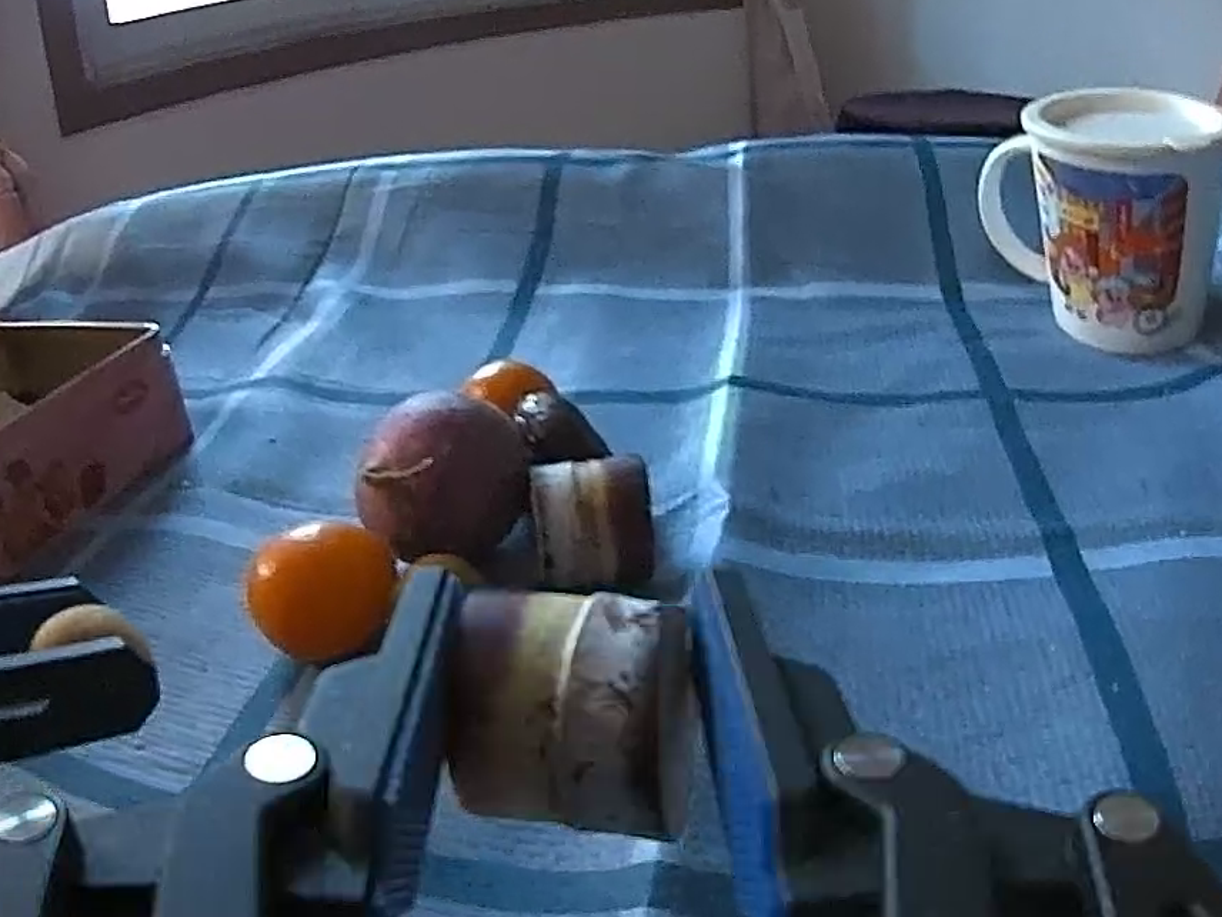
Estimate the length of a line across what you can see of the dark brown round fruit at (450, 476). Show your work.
Actual size ≈ 4.4 cm
Endpoints: (357, 476), (526, 476)
Size in pixels = 526 - 357 = 169 px
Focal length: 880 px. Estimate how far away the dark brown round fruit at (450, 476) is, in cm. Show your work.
Depth = focal length * actual size / size in pixels = 880 * 4.4 / 169 = 22.9 cm
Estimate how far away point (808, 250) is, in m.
0.421
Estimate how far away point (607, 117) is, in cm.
205.6
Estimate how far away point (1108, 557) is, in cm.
20.6
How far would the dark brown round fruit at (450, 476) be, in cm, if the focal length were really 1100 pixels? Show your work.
Depth = focal length * actual size / size in pixels = 1100 * 4.4 / 169 = 28.6 cm
